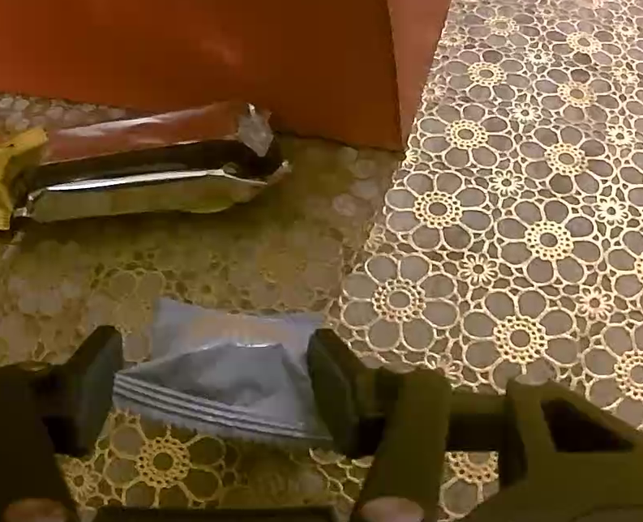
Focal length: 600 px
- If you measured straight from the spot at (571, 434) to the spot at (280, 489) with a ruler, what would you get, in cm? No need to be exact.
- Estimated: 13 cm.
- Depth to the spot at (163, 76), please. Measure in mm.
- About 273 mm from the camera.
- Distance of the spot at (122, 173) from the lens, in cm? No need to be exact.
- It's roughly 24 cm from the lens.
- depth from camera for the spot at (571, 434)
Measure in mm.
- 83 mm from the camera.
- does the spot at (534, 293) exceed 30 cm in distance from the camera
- no
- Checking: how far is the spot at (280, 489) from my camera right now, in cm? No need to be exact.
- The spot at (280, 489) sits about 19 cm away.
